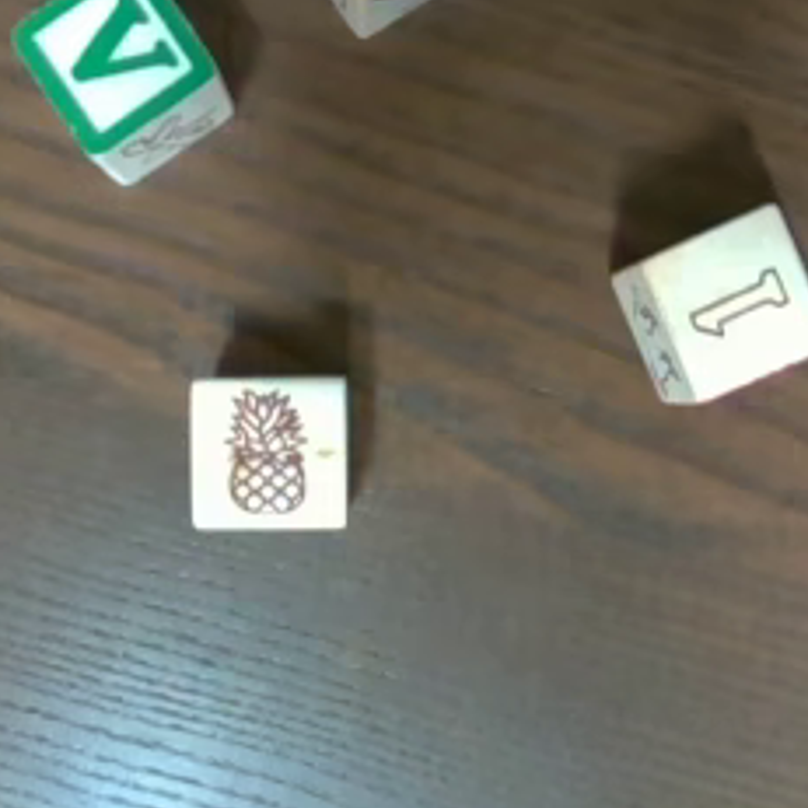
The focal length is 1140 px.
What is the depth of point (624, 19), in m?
0.25
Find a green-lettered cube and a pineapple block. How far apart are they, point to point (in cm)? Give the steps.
Green-lettered cube: pixel (110, 47), depth: about 21.7 cm
Pineapple block: pixel (264, 417), depth: about 22.0 cm
Difference in the image plane: about 7.7 cm
Depth difference = 22.0 - 21.7 = 0.3 cm
Total distance = sqrt(difference in the image plane^2 + depth difference^2) = sqrt(7.7^2 + 0.3^2) = 7.7 cm
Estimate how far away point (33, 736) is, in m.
0.26
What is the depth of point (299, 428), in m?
0.22
